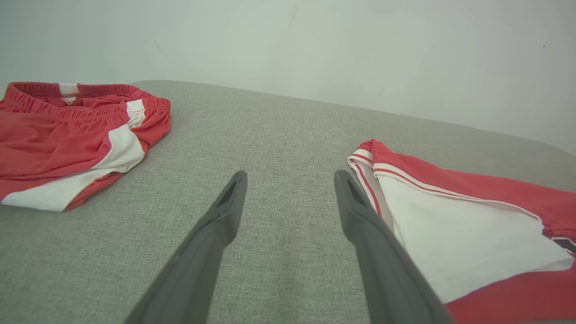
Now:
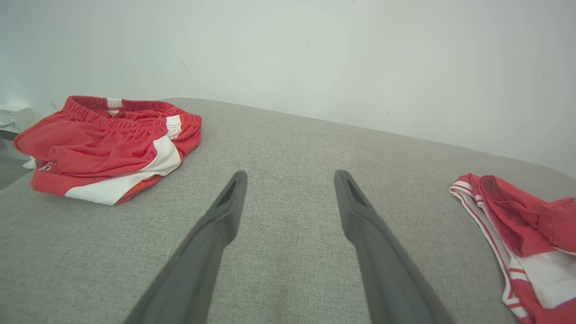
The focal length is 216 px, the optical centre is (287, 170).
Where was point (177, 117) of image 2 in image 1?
[139, 101]
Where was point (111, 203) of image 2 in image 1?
[60, 209]
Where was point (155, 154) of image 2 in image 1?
[109, 147]
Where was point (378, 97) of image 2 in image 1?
[371, 74]
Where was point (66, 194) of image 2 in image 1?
[3, 202]
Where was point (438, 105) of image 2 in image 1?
[433, 81]
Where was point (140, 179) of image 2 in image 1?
[93, 179]
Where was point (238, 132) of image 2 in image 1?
[215, 116]
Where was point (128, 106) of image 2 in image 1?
[86, 92]
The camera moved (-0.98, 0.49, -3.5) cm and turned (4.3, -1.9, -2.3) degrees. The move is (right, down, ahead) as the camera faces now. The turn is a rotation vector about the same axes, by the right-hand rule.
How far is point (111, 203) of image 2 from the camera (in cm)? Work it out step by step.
In image 1: (60, 209)
Lens distortion: too large to triangulate
Depth ≈ 20.4 cm
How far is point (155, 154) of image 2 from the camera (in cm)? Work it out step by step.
In image 1: (109, 147)
Lens distortion: small
With the camera's turn undone = (109, 147) rotated by (-4.3, 1.9, 2.3) degrees = (122, 157)
Shift in x = 122 − 155 = -33 px
Pixels from centre = 122 − 287 = -165 px
Depth = (focal length × move right − pixels from centre × move ahead) / shift = (216 × (-0.98) − (-165) × (-3.5)) / (-33) = (-211.68 − 577.5) / (-33) = -789.18 / (-33) = 23.9 cm
